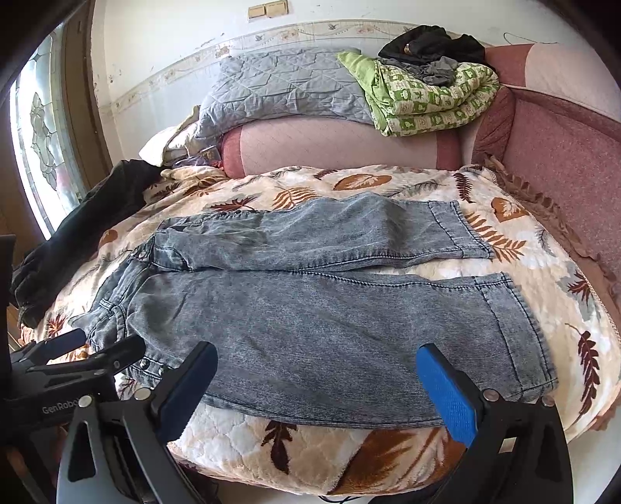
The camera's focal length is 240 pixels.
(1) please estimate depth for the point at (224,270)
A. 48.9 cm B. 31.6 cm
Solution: B
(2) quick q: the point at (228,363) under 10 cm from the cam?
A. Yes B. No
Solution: B
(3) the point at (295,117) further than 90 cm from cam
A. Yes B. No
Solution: B
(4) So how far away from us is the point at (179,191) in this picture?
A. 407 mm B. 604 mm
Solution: B
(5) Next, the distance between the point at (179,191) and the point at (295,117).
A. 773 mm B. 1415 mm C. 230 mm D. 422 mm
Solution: D
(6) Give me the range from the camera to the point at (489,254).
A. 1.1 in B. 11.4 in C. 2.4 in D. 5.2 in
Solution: B
